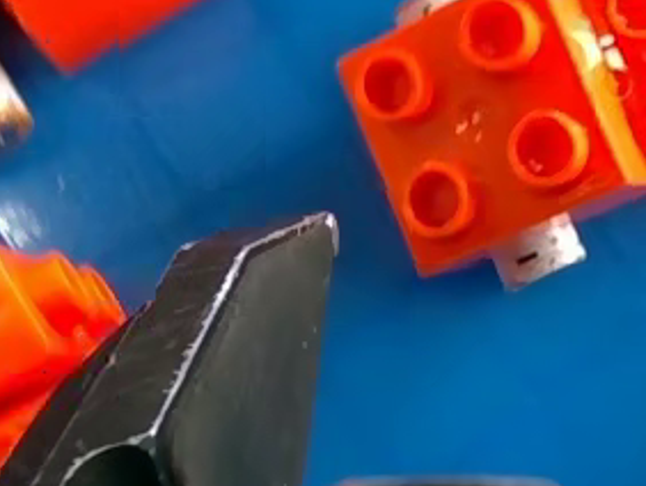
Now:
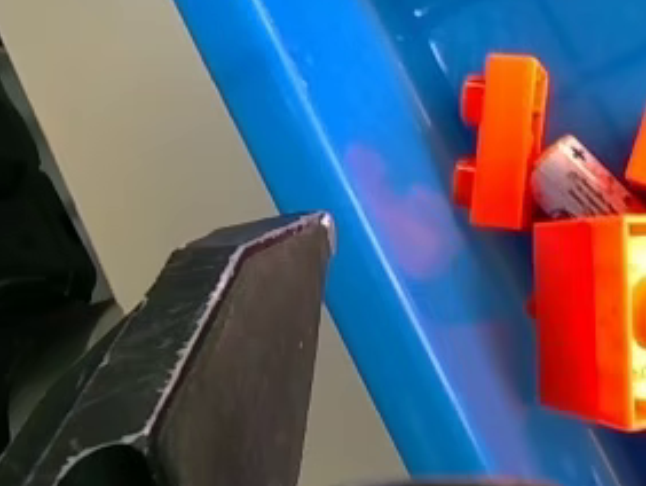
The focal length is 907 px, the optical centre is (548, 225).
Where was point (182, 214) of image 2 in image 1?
out of view
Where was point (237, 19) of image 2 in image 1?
out of view
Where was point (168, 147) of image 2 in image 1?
out of view
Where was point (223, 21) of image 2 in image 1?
out of view
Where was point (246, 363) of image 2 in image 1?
on the gripper
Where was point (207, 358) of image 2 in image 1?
on the gripper
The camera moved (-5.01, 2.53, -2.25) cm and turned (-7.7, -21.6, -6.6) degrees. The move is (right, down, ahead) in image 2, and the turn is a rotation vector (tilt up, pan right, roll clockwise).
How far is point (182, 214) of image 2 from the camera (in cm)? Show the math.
In image 1: out of view, so can't triangulate
Depth by eye ≈ 17.6 cm
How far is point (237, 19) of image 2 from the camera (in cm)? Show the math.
In image 1: out of view, so can't triangulate
Depth by eye ≈ 12.1 cm
